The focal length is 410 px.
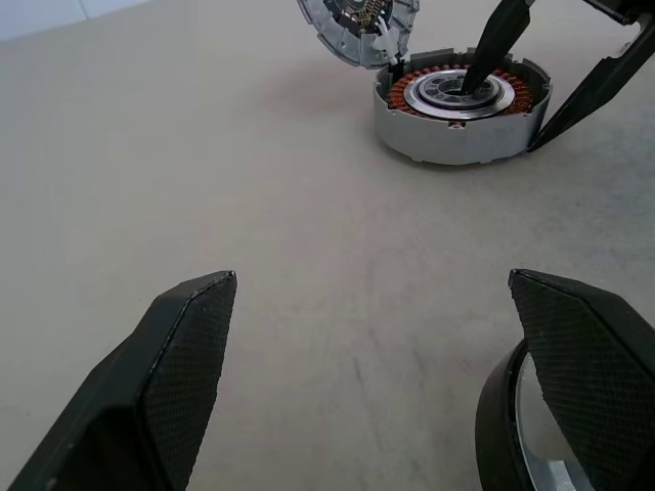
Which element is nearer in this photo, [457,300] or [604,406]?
[604,406]

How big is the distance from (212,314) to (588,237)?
169mm

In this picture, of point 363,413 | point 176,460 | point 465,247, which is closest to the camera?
point 176,460

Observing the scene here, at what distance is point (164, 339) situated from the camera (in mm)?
64

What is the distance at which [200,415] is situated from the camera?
75mm

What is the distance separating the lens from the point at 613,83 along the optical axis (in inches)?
7.01

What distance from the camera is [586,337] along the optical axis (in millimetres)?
72

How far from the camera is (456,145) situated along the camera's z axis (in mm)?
208

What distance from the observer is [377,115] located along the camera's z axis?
23.4 cm

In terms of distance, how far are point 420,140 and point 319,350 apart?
0.126 metres

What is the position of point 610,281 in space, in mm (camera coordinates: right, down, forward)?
(113, 13, 159)

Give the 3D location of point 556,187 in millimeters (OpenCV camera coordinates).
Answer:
(116, -31, 203)

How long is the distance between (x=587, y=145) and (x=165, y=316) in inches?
9.61

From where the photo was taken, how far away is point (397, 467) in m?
0.119

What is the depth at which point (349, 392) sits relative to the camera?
0.449ft

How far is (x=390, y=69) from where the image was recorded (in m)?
0.241

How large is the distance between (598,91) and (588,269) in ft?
0.272

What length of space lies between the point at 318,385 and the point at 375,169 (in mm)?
133

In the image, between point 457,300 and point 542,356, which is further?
point 457,300

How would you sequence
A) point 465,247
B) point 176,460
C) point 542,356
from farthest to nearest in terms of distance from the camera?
point 465,247
point 542,356
point 176,460

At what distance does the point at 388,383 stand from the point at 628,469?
81 mm

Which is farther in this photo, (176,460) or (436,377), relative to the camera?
(436,377)

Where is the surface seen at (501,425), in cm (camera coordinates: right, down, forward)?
(4.3, 4.4, 9.8)
